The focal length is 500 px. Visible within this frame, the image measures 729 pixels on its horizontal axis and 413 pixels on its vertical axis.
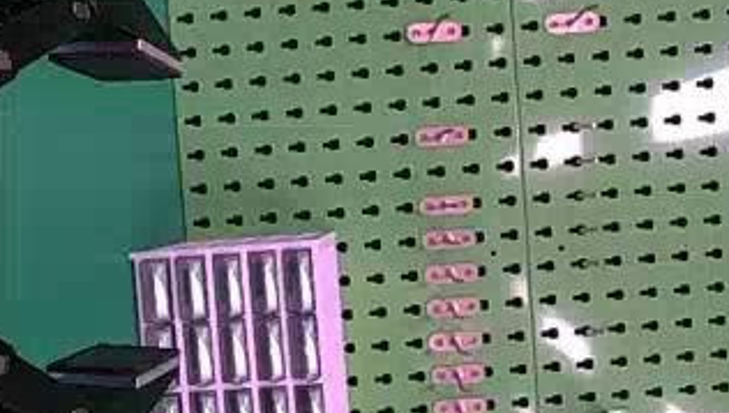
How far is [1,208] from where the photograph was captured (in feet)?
1.392

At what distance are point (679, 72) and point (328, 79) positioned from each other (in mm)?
511

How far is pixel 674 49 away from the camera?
2.280 feet

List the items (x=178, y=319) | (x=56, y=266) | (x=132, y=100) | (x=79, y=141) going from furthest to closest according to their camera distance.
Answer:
(x=132, y=100) → (x=178, y=319) → (x=79, y=141) → (x=56, y=266)

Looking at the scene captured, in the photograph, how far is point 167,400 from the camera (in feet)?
1.937

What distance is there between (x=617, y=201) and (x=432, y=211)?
0.268 m

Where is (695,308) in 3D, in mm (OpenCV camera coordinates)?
(485, 149, 692)

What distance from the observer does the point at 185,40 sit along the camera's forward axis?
74.1 centimetres

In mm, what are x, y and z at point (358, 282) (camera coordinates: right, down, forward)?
(-7, 111, 729)

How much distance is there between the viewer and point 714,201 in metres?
0.687

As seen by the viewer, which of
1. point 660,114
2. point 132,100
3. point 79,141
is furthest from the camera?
point 660,114

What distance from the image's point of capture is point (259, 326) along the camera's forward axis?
59.0cm

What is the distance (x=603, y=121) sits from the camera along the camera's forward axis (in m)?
0.698

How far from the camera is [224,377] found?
59.2 centimetres

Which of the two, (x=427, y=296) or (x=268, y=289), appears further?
(x=427, y=296)

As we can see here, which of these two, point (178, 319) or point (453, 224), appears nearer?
point (178, 319)

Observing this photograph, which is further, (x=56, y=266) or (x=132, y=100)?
(x=132, y=100)

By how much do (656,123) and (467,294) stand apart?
0.369 meters

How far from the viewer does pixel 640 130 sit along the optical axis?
69.3 centimetres

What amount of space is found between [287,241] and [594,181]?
0.443m

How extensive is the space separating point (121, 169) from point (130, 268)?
116 millimetres

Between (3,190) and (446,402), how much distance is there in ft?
1.948

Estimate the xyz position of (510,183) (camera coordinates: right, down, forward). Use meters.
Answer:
(0.213, -0.033, 0.709)
